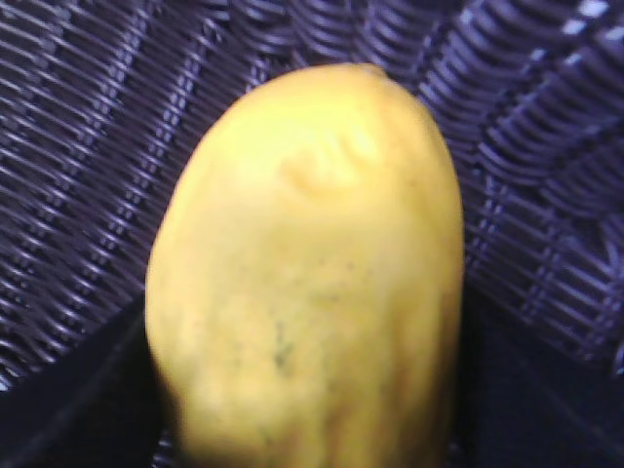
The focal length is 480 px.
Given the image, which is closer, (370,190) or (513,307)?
(370,190)

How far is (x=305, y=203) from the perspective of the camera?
7.7cm

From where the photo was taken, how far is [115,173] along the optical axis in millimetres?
149

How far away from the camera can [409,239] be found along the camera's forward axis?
3.11 inches

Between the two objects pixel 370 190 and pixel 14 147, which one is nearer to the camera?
pixel 370 190

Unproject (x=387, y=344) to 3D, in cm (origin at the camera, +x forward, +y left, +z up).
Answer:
(7.6, -1.2, -2.0)

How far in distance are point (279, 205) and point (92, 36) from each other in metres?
0.106

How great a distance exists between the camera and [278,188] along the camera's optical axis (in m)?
0.078

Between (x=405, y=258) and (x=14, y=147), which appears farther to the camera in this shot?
(x=14, y=147)

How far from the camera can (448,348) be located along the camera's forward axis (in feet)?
0.290

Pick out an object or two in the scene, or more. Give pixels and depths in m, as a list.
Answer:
- mango (307, 274): 0.075 m

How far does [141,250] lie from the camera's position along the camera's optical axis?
0.151 meters

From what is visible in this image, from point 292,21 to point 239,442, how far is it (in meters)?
0.108

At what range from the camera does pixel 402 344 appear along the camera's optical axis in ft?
0.255

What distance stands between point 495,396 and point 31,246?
143mm

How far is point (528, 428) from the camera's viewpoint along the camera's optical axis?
0.073m

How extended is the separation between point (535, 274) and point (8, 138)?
0.164 metres

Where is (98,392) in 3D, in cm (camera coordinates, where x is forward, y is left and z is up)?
(7.6, 3.4, -2.8)
